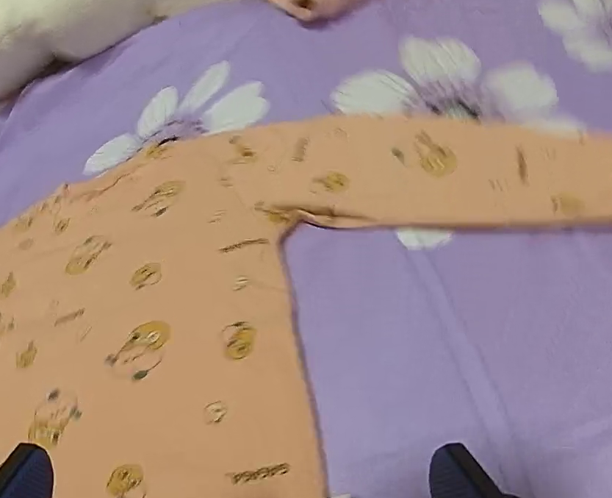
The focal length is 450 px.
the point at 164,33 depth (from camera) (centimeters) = 47.5
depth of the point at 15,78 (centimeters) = 49.5
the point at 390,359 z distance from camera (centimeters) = 20.7
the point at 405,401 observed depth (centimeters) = 19.2
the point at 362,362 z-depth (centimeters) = 20.9
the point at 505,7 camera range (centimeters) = 38.6
